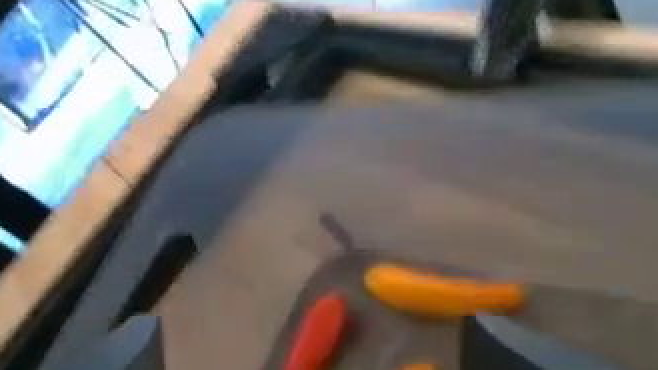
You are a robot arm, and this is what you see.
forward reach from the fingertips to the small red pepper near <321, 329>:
12.4 centimeters
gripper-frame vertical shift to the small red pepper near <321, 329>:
down: 6.7 centimeters
